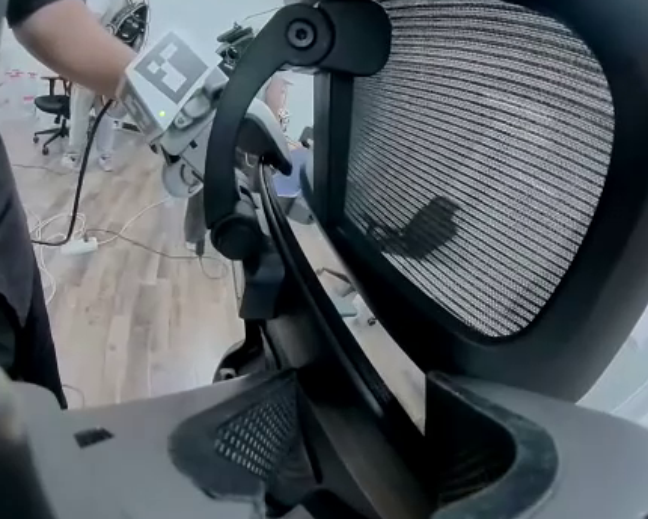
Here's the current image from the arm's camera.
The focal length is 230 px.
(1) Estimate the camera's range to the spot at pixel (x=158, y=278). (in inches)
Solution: 43.8 inches, roughly.
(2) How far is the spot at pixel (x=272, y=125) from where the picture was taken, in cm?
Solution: Looks like 25.7 centimeters.
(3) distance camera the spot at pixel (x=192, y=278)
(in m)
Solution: Depth: 1.229 meters.
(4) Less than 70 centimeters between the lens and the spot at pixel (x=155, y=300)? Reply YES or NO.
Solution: NO
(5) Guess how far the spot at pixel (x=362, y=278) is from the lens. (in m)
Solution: 0.142 meters.
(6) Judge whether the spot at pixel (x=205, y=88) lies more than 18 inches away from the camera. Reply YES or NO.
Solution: NO
